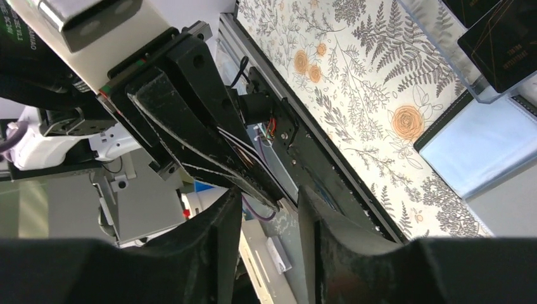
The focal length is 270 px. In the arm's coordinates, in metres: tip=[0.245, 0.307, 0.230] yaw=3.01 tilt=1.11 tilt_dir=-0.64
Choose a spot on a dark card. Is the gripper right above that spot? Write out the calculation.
Dark card: at (498, 42)
Where the gripper would land: (478, 124)
Offset right in the picture ≈ 0.009 m
Offset up in the picture ≈ 0.070 m
Picture right, in the arm's axes = (cos(yaw), sin(yaw)) = (cos(3.01), sin(3.01)) = (-0.991, 0.131)
Picture up, in the arm's axes = (-sin(yaw), cos(yaw)) = (-0.131, -0.991)
Move = offset right · picture right + offset up · picture up = 0.009 · (-0.991, 0.131) + 0.070 · (-0.131, -0.991) = (-0.018, -0.068) m
New position = tip + move = (0.245, 0.307) + (-0.018, -0.068) = (0.227, 0.239) m
Distance to move = √((-0.018)² + (-0.068)²) = 0.070 m
Lined up (within 0.02 m)? 0.070 ≥ 0.02, so no
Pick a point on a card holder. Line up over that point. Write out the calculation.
Card holder: at (478, 142)
Where the gripper would land: (478, 124)
Offset right in the picture ≈ 0.004 m
Offset up in the picture ≈ -0.017 m
Picture right, in the arm's axes = (cos(yaw), sin(yaw)) = (cos(3.01), sin(3.01)) = (-0.991, 0.131)
Picture up, in the arm's axes = (-sin(yaw), cos(yaw)) = (-0.131, -0.991)
Move = offset right · picture right + offset up · picture up = 0.004 · (-0.991, 0.131) + (-0.017) · (-0.131, -0.991) = (-0.002, 0.017) m
New position = tip + move = (0.245, 0.307) + (-0.002, 0.017) = (0.243, 0.324) m
Distance to move = √((-0.002)² + 0.017²) = 0.017 m
Lined up already (within 0.02 m)? 0.017 < 0.02, so yes
